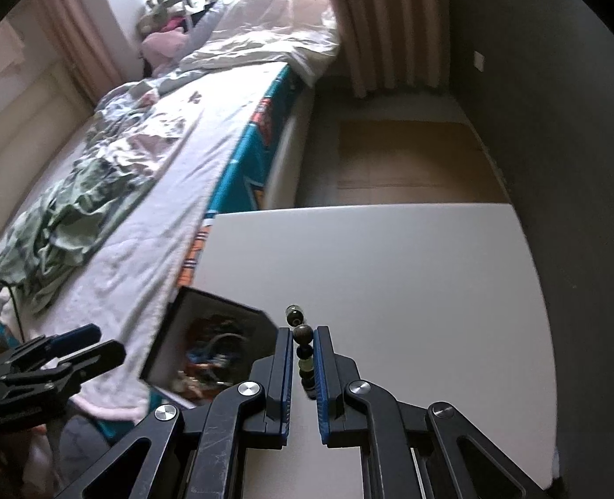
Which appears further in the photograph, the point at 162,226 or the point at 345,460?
the point at 162,226

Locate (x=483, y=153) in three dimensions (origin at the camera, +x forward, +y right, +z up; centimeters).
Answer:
(98.4, 79.9, 44.5)

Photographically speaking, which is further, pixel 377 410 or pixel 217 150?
pixel 217 150

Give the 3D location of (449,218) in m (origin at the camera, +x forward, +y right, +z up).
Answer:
(0.312, 0.182, 0.042)

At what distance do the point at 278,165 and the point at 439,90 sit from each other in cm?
130.6

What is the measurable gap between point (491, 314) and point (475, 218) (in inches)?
5.13

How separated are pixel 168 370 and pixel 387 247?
0.284 m

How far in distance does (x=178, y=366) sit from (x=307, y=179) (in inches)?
36.50

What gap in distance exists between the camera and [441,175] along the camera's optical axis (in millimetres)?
955

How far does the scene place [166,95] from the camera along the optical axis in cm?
94.5

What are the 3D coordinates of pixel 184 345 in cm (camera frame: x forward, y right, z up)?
(26.2, -13.5, -10.4)

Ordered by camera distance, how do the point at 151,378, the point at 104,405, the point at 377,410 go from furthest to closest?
the point at 104,405, the point at 151,378, the point at 377,410

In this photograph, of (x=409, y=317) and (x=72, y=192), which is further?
(x=72, y=192)

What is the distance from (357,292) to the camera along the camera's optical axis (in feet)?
0.937

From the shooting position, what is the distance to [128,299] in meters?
0.341

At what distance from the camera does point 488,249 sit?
0.275 metres

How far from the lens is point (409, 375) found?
0.737 feet

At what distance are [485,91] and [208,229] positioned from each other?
1263mm

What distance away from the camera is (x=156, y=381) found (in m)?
0.227

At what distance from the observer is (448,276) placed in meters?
0.272

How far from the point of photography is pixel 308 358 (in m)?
0.118

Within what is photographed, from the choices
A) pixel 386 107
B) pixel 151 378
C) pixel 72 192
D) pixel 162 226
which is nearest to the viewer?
pixel 151 378

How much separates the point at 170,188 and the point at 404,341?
18.82 inches
